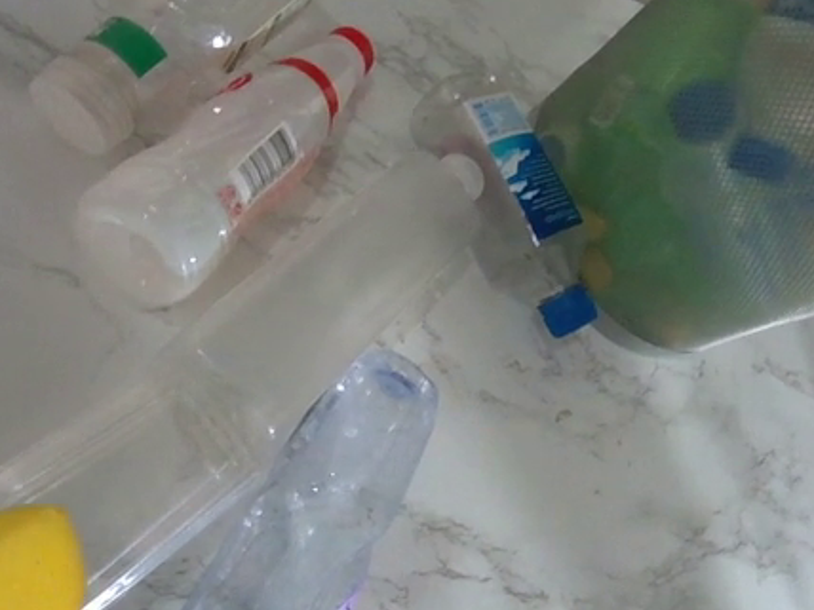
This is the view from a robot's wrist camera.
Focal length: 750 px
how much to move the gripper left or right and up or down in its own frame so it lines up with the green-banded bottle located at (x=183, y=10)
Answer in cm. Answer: Left by 12.4 cm, up by 2.9 cm.
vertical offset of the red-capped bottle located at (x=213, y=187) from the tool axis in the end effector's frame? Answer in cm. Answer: Down by 2.9 cm.
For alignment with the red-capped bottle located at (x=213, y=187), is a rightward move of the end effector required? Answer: No.
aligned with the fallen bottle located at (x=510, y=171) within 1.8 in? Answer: No.
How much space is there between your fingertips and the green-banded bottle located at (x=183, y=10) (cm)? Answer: Around 31.2 cm.
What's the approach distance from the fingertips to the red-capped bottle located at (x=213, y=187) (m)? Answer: Around 0.216 m.
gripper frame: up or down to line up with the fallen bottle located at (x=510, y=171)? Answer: Down.
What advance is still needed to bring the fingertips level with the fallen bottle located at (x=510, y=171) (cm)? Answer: Around 34.0 cm.
